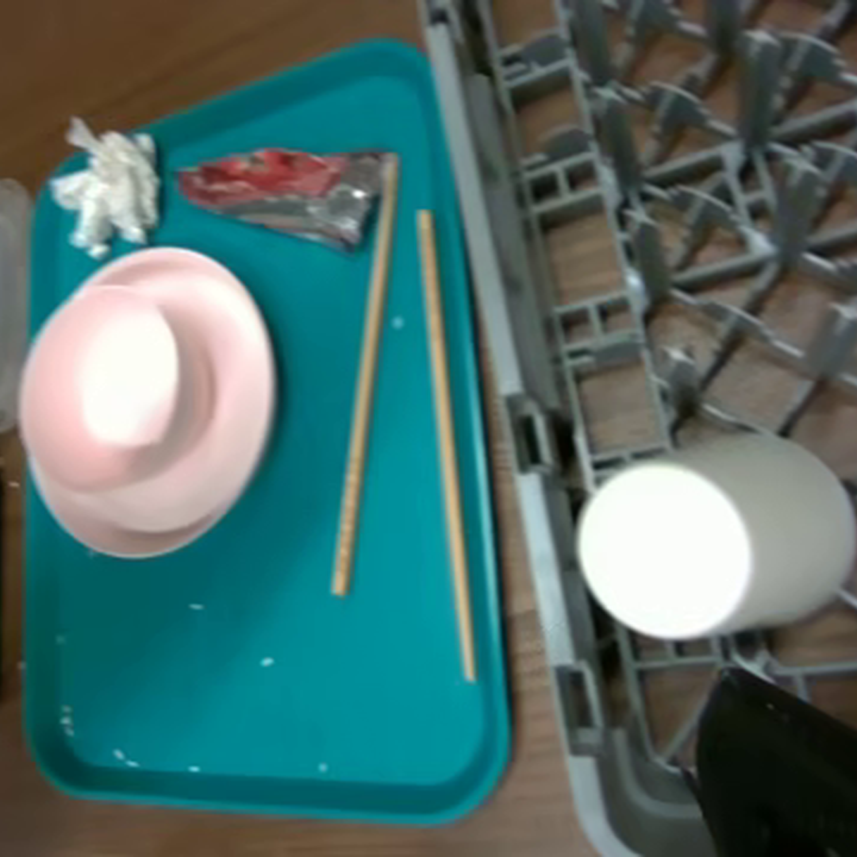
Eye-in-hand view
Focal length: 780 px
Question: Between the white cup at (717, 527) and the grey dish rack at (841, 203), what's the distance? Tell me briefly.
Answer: I'd say 0.186 m.

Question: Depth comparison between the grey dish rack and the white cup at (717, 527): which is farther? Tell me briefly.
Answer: The grey dish rack is deeper.

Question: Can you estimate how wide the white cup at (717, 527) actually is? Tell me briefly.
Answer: It's about 0.057 m across.

